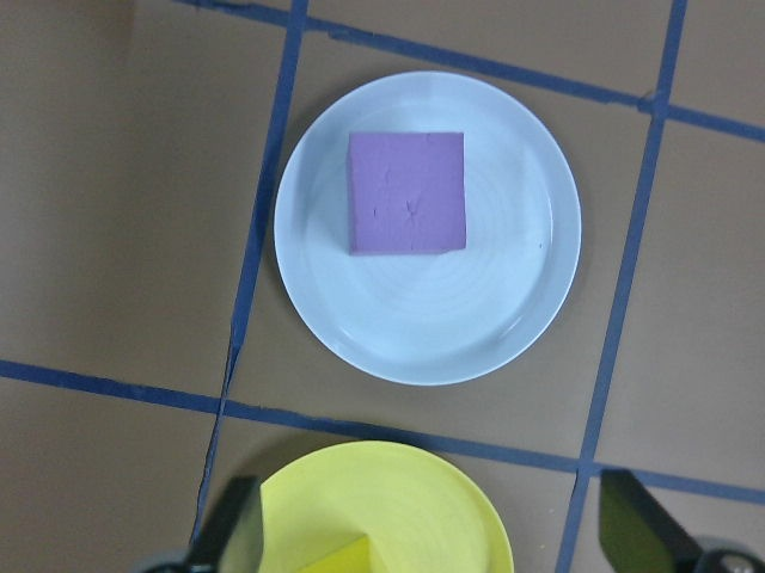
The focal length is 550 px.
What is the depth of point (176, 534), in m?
0.35
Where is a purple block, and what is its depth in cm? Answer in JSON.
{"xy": [407, 195], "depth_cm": 28.7}
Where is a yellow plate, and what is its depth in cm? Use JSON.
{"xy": [407, 490], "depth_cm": 35.5}
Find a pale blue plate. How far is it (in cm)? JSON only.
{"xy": [526, 300], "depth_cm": 35.8}
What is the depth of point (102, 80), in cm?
33.0
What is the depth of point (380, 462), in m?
0.35
